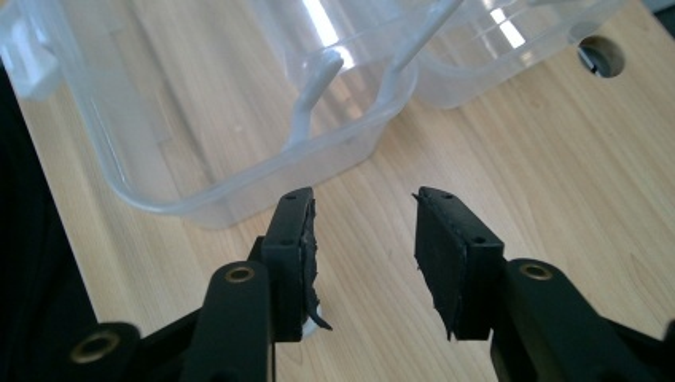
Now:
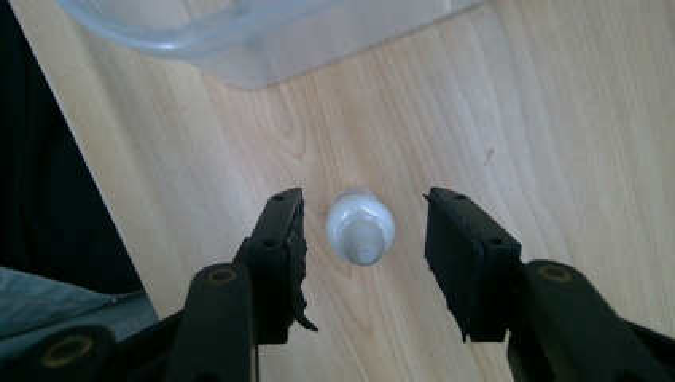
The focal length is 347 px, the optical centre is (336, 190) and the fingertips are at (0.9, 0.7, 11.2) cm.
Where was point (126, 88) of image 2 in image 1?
[129, 239]
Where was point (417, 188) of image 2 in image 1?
[343, 284]
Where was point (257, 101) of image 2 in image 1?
[223, 237]
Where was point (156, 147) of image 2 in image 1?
[147, 278]
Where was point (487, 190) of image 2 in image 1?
[395, 281]
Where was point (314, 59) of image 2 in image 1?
[261, 205]
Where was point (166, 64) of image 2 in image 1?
[159, 220]
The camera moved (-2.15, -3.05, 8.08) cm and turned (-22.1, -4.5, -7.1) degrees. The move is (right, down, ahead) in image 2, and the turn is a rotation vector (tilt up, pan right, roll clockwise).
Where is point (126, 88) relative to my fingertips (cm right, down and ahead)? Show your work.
Same point in image 1: (129, 239)
Lens distortion: small
Without the rotation = (129, 239) rotated by (22.1, 4.5, 7.1) degrees = (162, 80)
Parallax in x = 162 - 126 = 36 px
Pixels from centre = 162 - 336 = -174 px
Depth = (focal length * move right - pixels from centre * move ahead) / parallax = (347 * (-2.15) - (-174) * 8.08) / 36 = (-746.05 - (-1405.92)) / 36 = 659.87 / 36 = 18.3 cm
Right of the camera ≈ -11.2 cm
Down from the camera ≈ -5.5 cm
From the fingertips = (right, down, depth) - fingertips = (-11.2, -5.5, 18.3) - (0.9, 0.7, 11.2) = (-12.1, -6.2, 7.1) cm
Between the fingers? no
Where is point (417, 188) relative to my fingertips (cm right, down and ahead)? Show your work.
Same point in image 1: (343, 284)
Lens distortion: small
Without the rotation = (343, 284) rotated by (22.1, 4.5, 7.1) degrees = (367, 150)
Parallax in x = 367 - 417 = -50 px
Pixels from centre = 367 - 336 = 31 px
Depth = (focal length * move right - pixels from centre * move ahead) / parallax = (347 * (-2.15) - 31 * 8.08) / (-50) = (-746.05 - 250.48) / (-50) = -996.53 / (-50) = 19.9 cm
Right of the camera = (x - centre x) * depth / focal length = (417 - 336) * 19.9 / 347 = 4.6 cm
Down from the camera = (y - centre y) * depth / focal length = (188 - 190) * 19.9 / 347 = -0.1 cm
From the fingertips = (right, down, depth) - fingertips = (4.6, -0.1, 19.9) - (0.9, 0.7, 11.2) = (3.7, -0.8, 8.7) cm
Between the fingers? no
